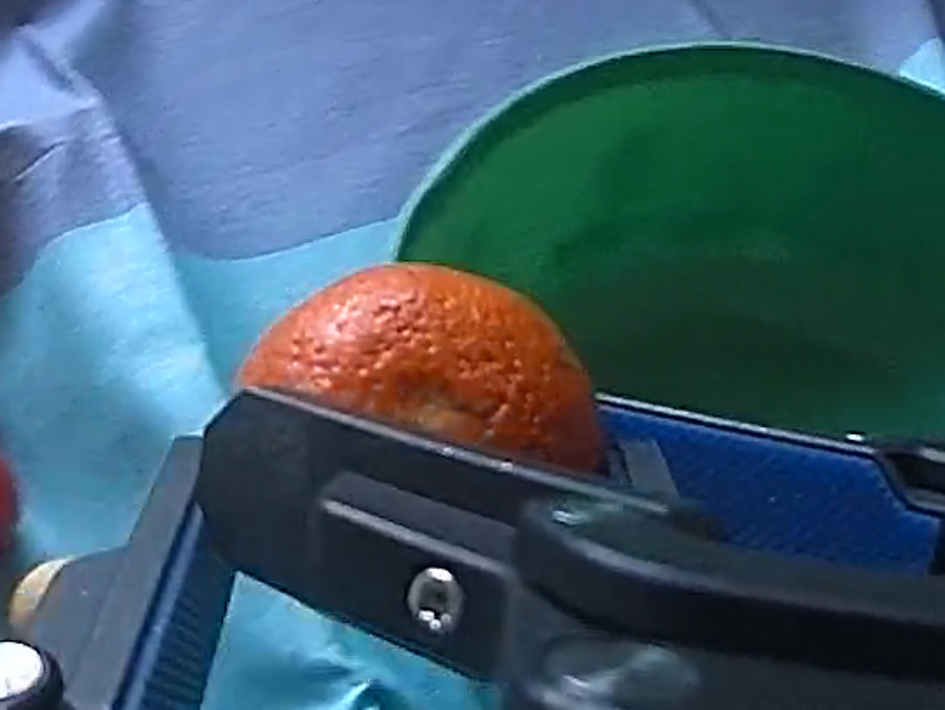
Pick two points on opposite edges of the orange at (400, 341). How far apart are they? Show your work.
Real span ≈ 3.4 cm
Edge pixels: (288, 312), (592, 391)
Span in the image = √((592 − 288)² + (391 − 312)²) = 314 px
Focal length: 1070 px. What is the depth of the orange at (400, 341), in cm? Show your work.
Depth = focal length × real span / span in the image = 1070 × 3.4 / 314 = 11.6 cm
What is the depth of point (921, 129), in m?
0.25
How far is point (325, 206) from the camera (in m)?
0.31
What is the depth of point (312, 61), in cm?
35.7
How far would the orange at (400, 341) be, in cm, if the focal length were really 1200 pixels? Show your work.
Depth = focal length × real span / span in the image = 1200 × 3.4 / 314 = 13.0 cm
